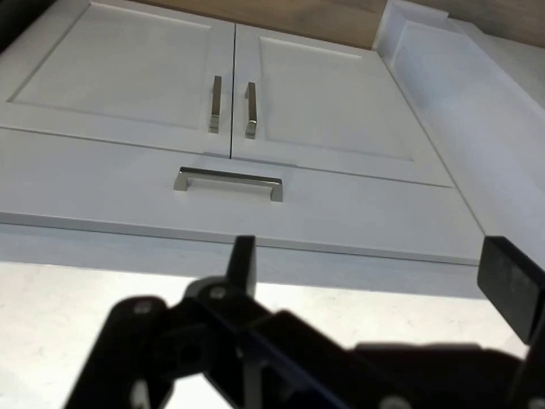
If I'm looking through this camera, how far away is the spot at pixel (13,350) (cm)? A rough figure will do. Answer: The camera is 53 centimeters from the spot at pixel (13,350).
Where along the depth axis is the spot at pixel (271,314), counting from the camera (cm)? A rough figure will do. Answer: Looks like 10 centimeters.
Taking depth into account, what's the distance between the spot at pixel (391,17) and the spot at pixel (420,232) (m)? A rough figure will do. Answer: 0.78 meters or so.
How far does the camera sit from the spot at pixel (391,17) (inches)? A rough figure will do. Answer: The camera is 45 inches from the spot at pixel (391,17).
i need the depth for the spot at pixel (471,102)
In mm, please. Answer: Maybe 788 millimeters.
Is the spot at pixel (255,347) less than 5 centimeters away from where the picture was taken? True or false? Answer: False.
